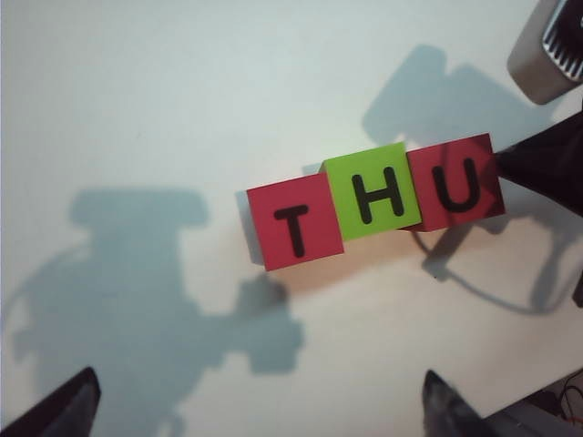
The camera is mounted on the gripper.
depth at the spot at (133, 330) (metres): 0.291
the spot at (496, 318) distance from viewpoint (metres): 0.299
depth of the spot at (130, 29) (metres): 0.300
the spot at (192, 170) distance from viewpoint (metres): 0.297
range to the spot at (97, 346) (metres): 0.289
3D dist the spot at (97, 346) to the spot at (496, 318) (metres): 0.284
distance the spot at (130, 29) to the spot at (162, 361) (metres): 0.238
